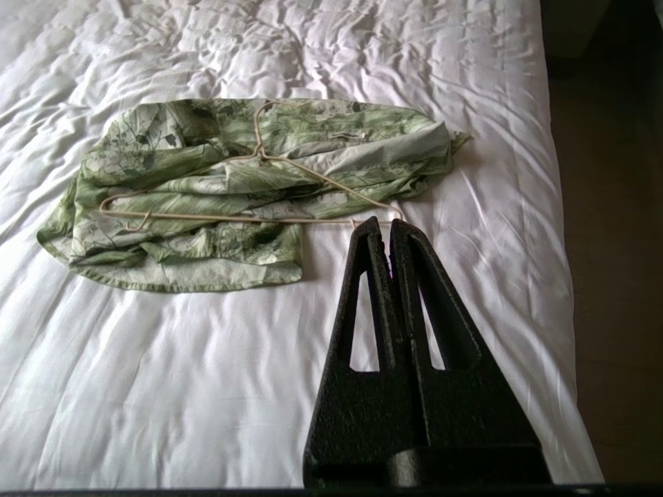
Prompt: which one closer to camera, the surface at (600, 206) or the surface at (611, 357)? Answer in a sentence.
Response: Between the surface at (611, 357) and the surface at (600, 206), the nearer to the camera turns out to be the surface at (611, 357).

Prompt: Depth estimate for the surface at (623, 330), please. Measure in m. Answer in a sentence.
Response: The distance from the camera to the surface at (623, 330) is 1.17 metres.

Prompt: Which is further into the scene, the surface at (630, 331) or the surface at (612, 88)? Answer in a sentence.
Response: When the surface at (630, 331) and the surface at (612, 88) are compared by camera distance, the farther is the surface at (612, 88).

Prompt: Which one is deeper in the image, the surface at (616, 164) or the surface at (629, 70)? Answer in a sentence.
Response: Of the surface at (629, 70) and the surface at (616, 164), the more distant from the viewpoint is the surface at (629, 70).

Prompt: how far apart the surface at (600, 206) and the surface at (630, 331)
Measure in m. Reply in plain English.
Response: Straight-line distance, the surface at (600, 206) to the surface at (630, 331): 0.47 metres.

